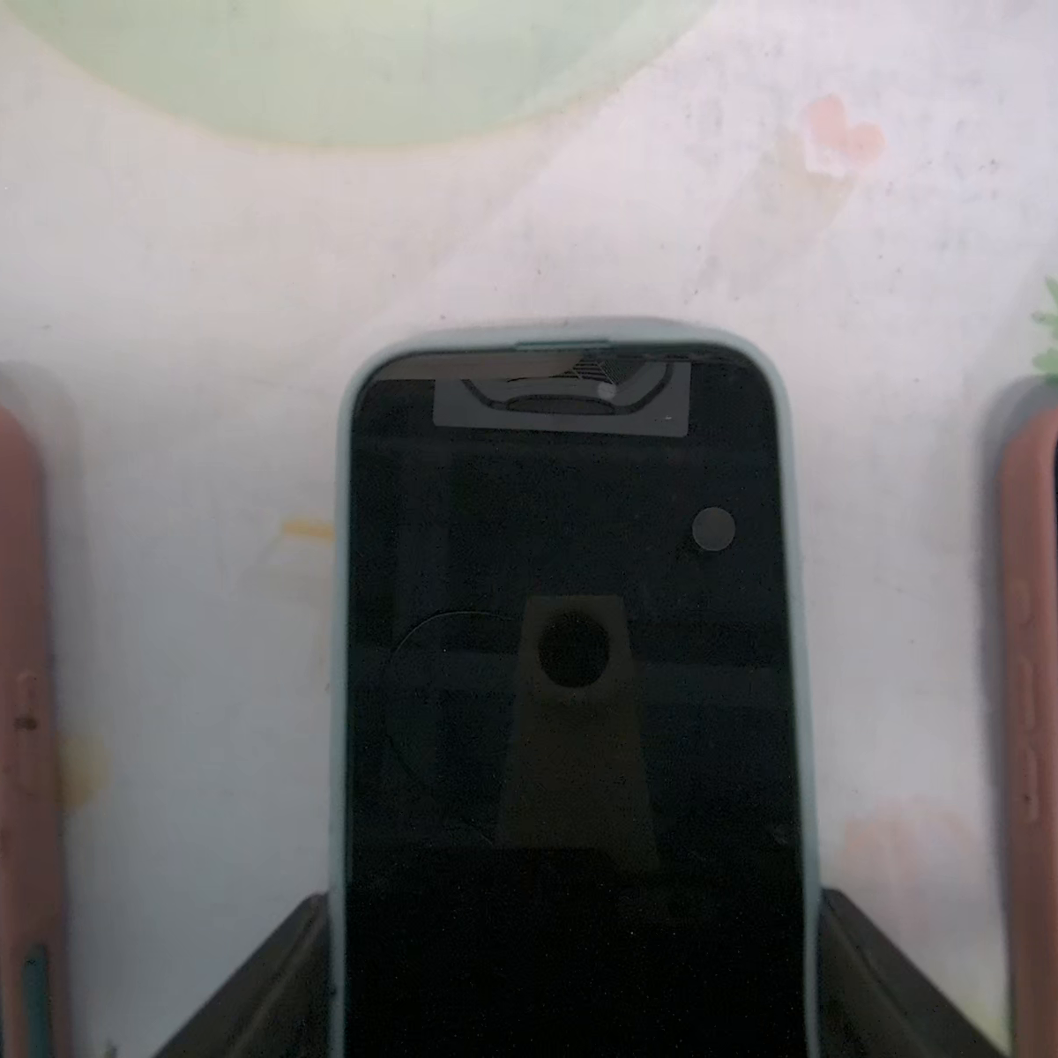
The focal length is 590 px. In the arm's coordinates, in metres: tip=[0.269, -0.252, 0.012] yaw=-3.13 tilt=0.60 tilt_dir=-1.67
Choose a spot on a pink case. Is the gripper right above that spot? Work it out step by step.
Pink case: pixel (23, 802)
Where the gripper would land: (571, 898)
Offset right in the picture ~ -0.084 m
Offset up in the picture ~ 0.017 m
Picture right, in the arm's axes = (cos(yaw), sin(yaw)) = (cos(-3.13), sin(-3.13)) = (-1.000, -0.012)
Picture up, in the arm's axes = (-sin(yaw), cos(yaw)) = (0.012, -1.000)
Move = offset right * picture right + offset up * picture up = -0.084 * (-1.000, -0.012) + 0.017 * (0.012, -1.000) = (0.084, -0.016) m
New position = tip + move = (0.269, -0.252) + (0.084, -0.016) = (0.353, -0.268) m
Length of the move = sqrt(0.084**2 + (-0.016)**2) = 0.086 m
Lined up (within 0.02 m)? 0.086 >= 0.02, so no
